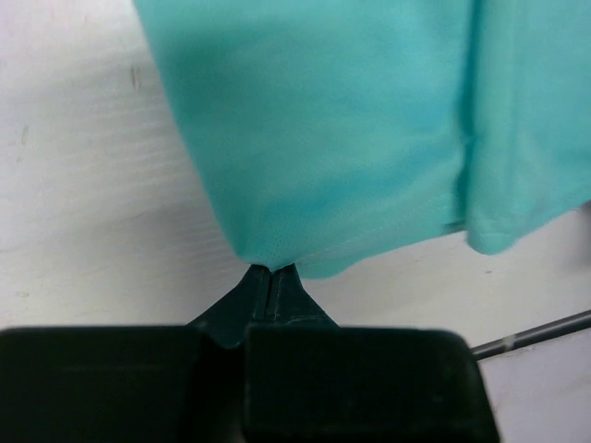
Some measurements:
At what distance from the camera does the cloth at pixel <351, 129> appear? Give it in mm. Number only.
Answer: 136
Find the distance between the point at <344, 158> and the camera. Give it in mm. Number only.
Answer: 139
What's the depth to the point at <237, 318>? Give it in mm. Number only.
Answer: 84
